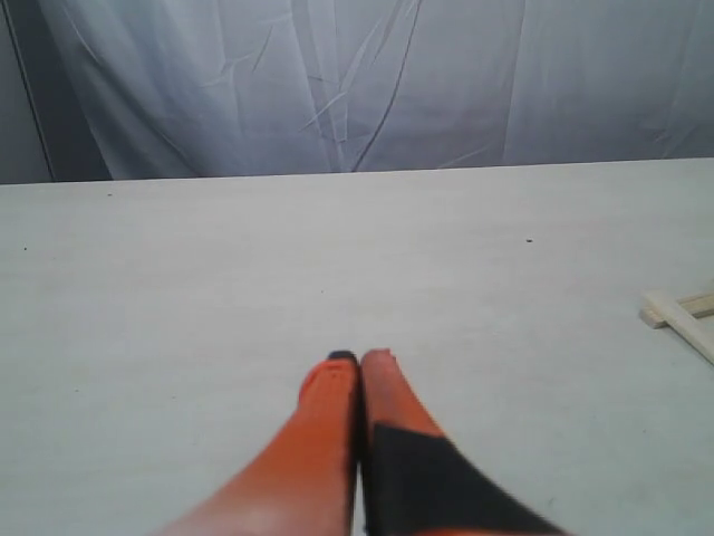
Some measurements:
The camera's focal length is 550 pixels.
Out of the surface at (40, 465) and the surface at (453, 386), the one further from the camera is the surface at (453, 386).
Between the surface at (534, 323) and the surface at (320, 455), the one that comes first in depth is the surface at (320, 455).
By my estimate, the surface at (171, 373) is 386mm from the camera.
The actual distance between the surface at (320, 455) and the surface at (263, 429) is close to 287mm.
The direct distance between the surface at (534, 323) and the surface at (44, 429) works out to 355mm.
The estimated depth of the surface at (44, 429) from the camera is 343mm.
